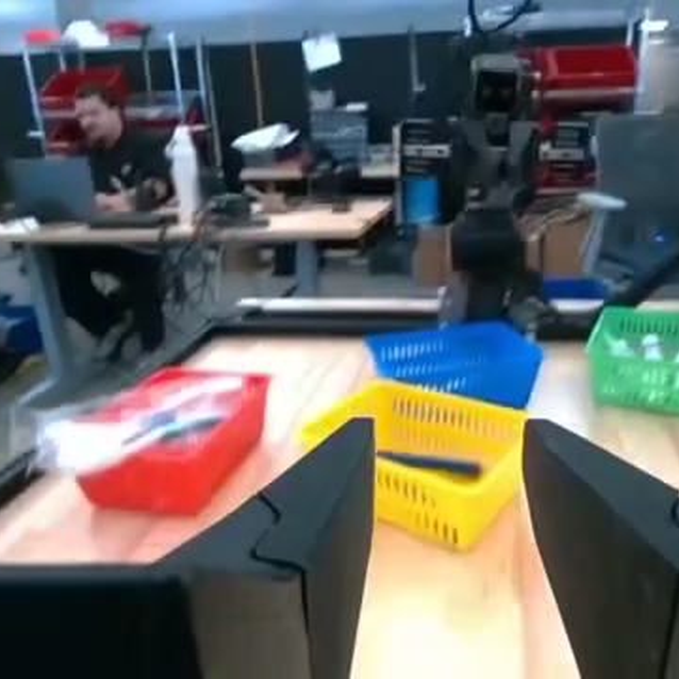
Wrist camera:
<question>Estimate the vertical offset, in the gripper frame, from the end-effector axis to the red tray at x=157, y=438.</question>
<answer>The TCP, moving up or down in the tool frame to center on the red tray at x=157, y=438, needs to go 6.3 inches down.</answer>
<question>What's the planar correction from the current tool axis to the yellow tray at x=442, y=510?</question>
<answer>It's 0.7 inches to the right and 6.9 inches down in the gripper's frame.</answer>
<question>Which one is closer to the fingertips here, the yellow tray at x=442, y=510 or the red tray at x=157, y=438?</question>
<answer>The closer one is the yellow tray.</answer>
